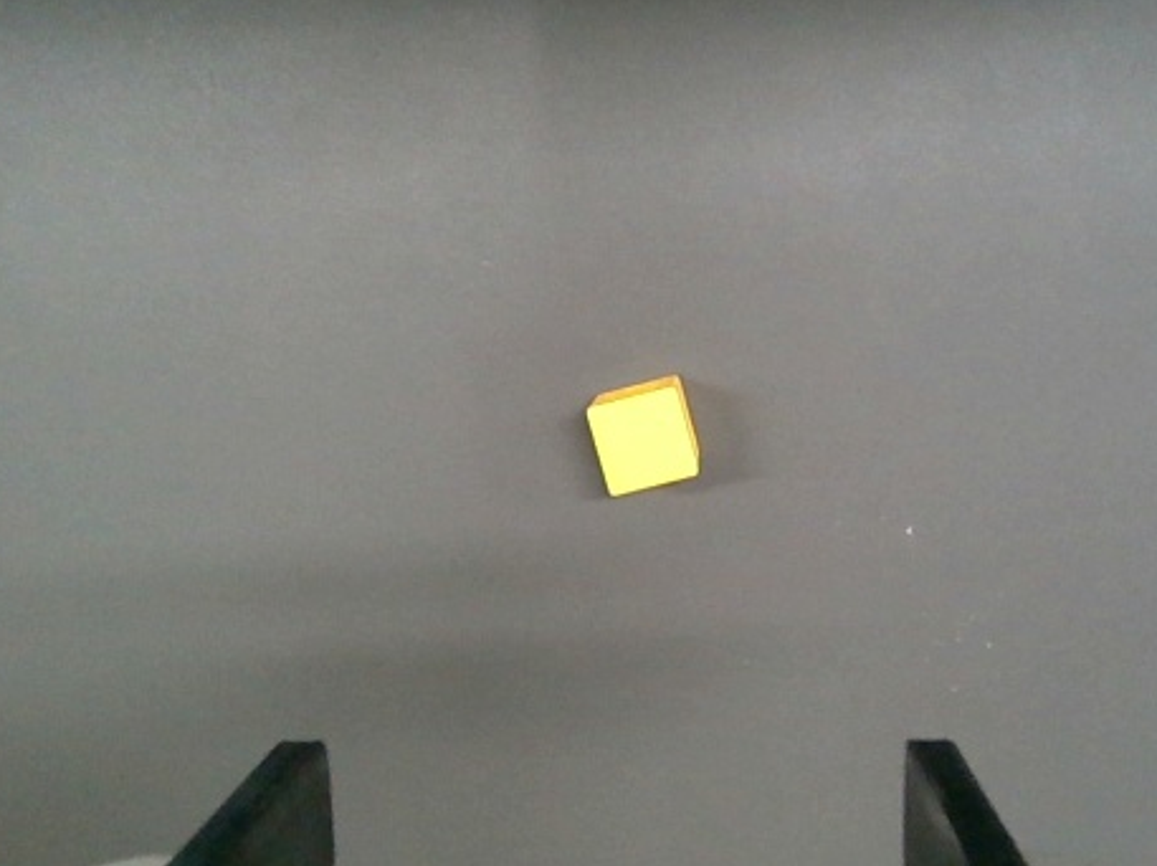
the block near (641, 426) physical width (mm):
52
